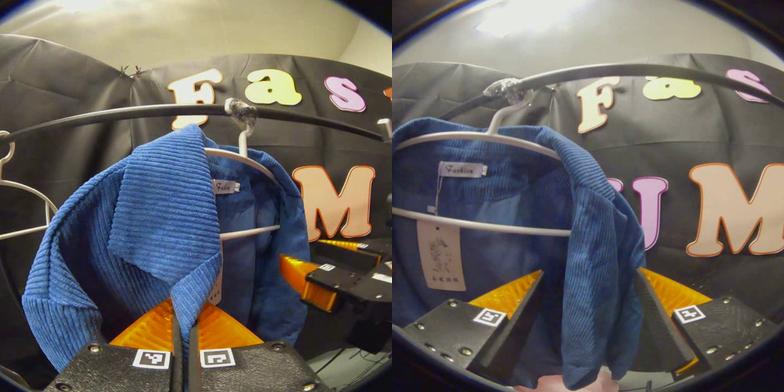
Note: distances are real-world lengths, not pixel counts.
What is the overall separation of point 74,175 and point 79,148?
135 mm

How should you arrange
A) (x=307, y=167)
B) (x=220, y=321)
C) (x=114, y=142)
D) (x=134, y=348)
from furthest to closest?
1. (x=114, y=142)
2. (x=307, y=167)
3. (x=220, y=321)
4. (x=134, y=348)

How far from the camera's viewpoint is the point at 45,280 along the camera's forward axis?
2.78 inches

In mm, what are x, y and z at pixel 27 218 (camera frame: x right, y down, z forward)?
(-535, 75, 460)

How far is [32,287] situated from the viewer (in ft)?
0.212

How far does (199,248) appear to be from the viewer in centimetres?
10.9

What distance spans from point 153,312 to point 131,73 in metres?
1.457

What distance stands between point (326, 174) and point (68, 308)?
70.2cm

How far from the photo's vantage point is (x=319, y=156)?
0.568 metres

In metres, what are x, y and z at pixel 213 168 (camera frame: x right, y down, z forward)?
(0.019, -0.033, 0.210)

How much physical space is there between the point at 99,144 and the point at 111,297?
856 mm

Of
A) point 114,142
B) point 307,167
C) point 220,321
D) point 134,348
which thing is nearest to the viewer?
point 134,348

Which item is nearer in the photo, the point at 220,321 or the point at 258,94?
the point at 220,321

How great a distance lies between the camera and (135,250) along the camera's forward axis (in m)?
0.107

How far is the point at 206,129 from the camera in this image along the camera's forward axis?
31.45 inches

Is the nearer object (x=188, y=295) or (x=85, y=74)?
(x=188, y=295)

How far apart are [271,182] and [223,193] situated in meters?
0.097

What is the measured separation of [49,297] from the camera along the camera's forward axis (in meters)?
0.065

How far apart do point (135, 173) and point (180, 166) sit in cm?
2.8

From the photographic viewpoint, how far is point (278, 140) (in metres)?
0.638

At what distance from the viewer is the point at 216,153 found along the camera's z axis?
0.190 meters

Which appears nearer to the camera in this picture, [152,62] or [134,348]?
[134,348]

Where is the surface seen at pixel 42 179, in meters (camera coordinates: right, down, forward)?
(-0.516, -0.073, 0.525)
